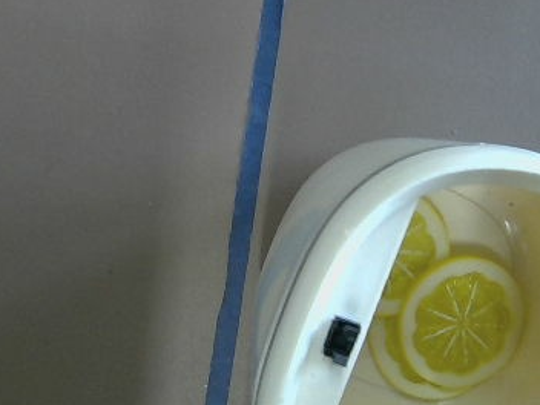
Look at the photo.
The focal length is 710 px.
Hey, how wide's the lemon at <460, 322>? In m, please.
0.055
